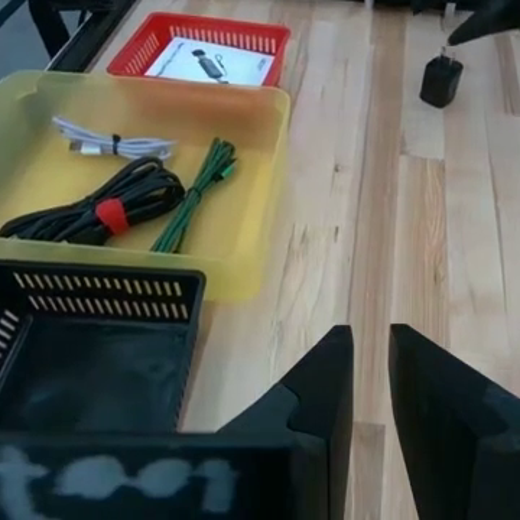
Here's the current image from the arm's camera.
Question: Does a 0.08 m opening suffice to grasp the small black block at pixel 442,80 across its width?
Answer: Yes

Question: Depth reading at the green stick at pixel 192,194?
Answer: 0.39 m

